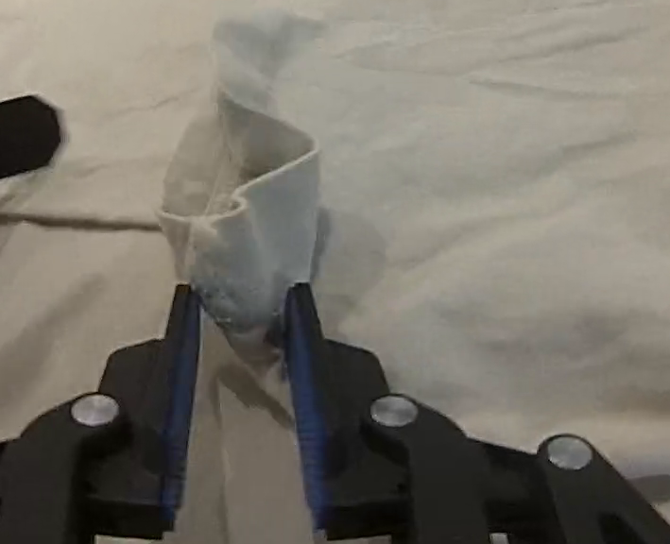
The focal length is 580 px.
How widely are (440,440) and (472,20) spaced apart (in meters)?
0.127

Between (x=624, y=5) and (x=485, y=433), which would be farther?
(x=624, y=5)

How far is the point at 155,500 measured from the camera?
0.229ft

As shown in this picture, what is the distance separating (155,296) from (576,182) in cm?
10.9

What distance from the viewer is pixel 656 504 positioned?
90 millimetres

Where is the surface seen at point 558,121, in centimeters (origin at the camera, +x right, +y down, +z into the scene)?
(5.7, -3.5, 13.4)

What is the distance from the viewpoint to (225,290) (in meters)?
0.120

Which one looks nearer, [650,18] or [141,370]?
[141,370]

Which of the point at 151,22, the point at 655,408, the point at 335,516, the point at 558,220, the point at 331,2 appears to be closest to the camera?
the point at 335,516

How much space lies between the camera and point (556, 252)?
12.0 centimetres

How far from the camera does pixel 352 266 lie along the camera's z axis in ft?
0.441

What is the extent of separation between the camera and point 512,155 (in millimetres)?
134

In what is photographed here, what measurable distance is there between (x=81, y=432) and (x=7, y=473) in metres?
0.013

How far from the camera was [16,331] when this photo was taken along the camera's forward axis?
158 millimetres

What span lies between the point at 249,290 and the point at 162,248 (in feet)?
0.151

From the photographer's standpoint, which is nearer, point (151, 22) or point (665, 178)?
point (665, 178)

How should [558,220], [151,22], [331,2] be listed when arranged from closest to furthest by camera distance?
[558,220]
[331,2]
[151,22]

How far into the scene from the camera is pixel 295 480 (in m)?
0.115

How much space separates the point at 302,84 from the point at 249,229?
0.224 ft

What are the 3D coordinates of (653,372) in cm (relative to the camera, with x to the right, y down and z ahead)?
(6.3, 2.2, 10.1)

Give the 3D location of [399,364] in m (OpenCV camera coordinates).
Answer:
(0.014, 0.019, 0.120)

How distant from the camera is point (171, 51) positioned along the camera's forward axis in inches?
7.96

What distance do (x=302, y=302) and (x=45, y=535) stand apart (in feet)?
0.227
